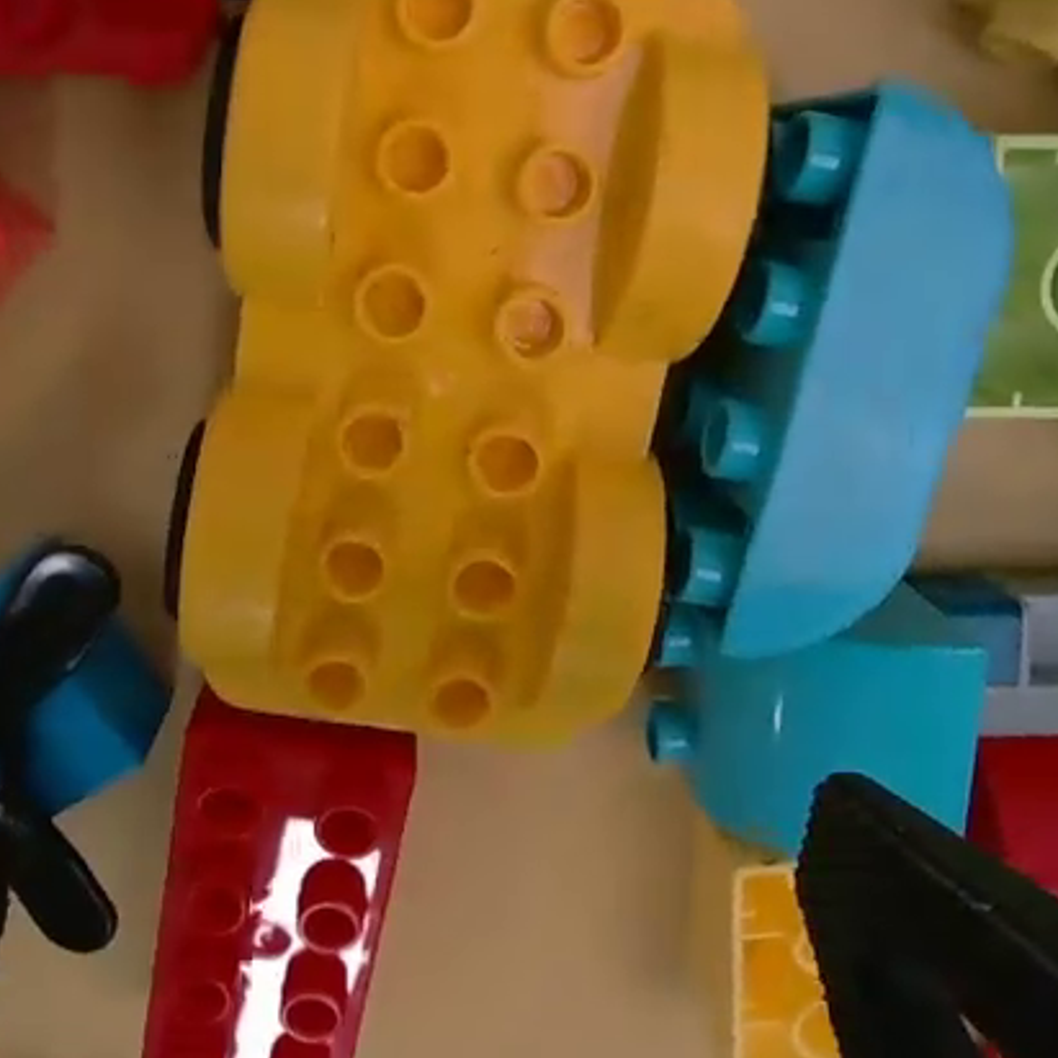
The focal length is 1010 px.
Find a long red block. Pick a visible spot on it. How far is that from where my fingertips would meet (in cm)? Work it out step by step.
Where the fingertips would meet: pixel (403, 840), depth: about 9.5 cm
Long red block: pixel (276, 904), depth: about 14.5 cm
Ahead = object depth - fingertip depth = 14.5 - 9.5 = 5.0 cm
Right of the fingertips: about -1.8 cm
Down from the fingertips: about 2.8 cm
Distance = sqrt(ahead^2 + right^2 + down^2) = sqrt(5.0^2 + (-1.8)^2 + 2.8^2) = 6.0 cm
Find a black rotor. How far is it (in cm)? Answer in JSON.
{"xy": [21, 673], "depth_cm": 13.5}
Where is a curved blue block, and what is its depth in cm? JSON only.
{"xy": [879, 377], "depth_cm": 11.1}
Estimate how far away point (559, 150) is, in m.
0.108
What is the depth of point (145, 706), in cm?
14.9
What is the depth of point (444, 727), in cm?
12.7
